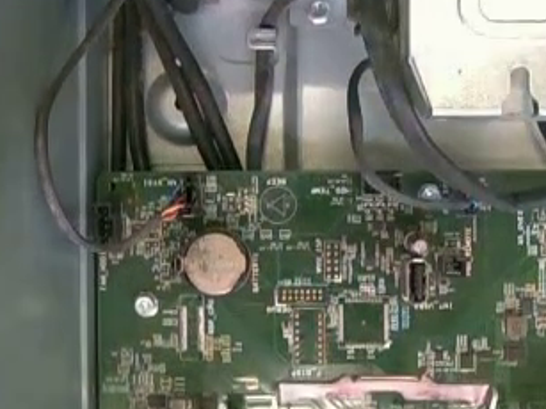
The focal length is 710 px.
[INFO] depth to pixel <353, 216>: 234 mm.
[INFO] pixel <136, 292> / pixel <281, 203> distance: 57 mm.
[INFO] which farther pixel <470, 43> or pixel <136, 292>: Pixel <136, 292>.
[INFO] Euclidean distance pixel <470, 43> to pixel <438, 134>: 97 mm.
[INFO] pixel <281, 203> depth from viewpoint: 236 mm.
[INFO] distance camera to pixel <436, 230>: 232 mm.
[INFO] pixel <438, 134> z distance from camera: 245 mm.
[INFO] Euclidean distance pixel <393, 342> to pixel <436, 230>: 40 mm.
